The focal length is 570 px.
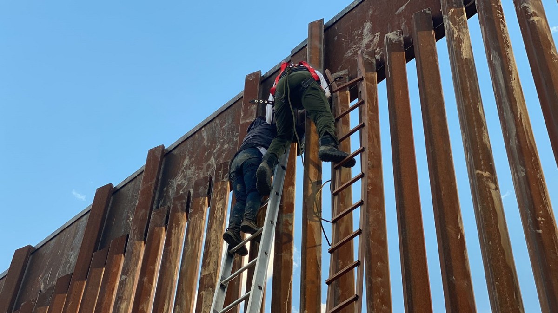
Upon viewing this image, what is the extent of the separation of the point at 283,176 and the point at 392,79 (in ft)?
5.01

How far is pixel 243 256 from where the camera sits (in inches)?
247

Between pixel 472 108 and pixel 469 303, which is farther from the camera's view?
pixel 472 108

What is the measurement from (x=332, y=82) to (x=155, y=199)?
4070 mm

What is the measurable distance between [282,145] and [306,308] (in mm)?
1806

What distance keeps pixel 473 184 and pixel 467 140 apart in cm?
45

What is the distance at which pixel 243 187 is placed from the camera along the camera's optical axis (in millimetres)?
5961

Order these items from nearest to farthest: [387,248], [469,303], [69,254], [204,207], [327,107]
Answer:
[469,303] → [387,248] → [327,107] → [204,207] → [69,254]

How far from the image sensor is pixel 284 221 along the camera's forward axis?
238 inches

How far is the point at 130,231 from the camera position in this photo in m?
8.91

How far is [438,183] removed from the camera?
484cm

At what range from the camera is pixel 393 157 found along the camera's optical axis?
17.6 feet

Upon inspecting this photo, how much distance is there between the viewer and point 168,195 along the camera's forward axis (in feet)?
29.7

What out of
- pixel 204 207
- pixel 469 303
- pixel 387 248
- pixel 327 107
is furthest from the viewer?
pixel 204 207

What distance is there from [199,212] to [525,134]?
14.9 feet

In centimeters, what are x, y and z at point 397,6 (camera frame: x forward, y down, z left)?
(684, -180, -142)

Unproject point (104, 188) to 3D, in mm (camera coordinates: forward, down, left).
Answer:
(10875, 616, 3327)

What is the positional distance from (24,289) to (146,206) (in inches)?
190

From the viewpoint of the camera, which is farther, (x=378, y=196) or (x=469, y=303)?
(x=378, y=196)

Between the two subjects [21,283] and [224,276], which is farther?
[21,283]

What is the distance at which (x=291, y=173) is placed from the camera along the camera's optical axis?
652cm

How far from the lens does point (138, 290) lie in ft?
25.3

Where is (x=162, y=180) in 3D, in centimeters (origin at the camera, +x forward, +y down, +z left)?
(945, 40, 194)
